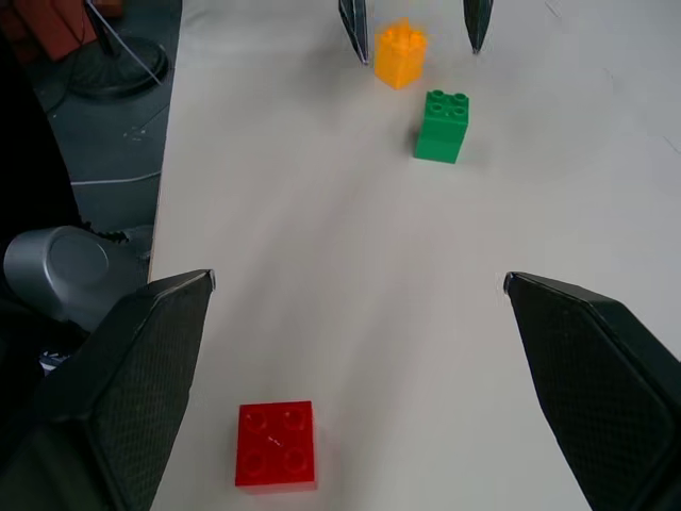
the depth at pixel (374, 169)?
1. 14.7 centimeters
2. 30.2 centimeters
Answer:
2. 30.2 centimeters
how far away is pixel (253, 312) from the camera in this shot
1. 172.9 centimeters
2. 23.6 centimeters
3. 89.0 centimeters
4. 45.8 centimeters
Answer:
2. 23.6 centimeters
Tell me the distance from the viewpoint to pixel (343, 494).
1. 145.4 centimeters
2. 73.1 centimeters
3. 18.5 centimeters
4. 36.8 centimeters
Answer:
3. 18.5 centimeters
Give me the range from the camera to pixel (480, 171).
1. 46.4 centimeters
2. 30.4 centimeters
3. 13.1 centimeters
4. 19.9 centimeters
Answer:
2. 30.4 centimeters
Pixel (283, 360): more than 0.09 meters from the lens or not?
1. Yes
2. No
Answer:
1. Yes
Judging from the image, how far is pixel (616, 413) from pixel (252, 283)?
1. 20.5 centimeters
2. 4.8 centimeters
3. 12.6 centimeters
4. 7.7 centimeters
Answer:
1. 20.5 centimeters
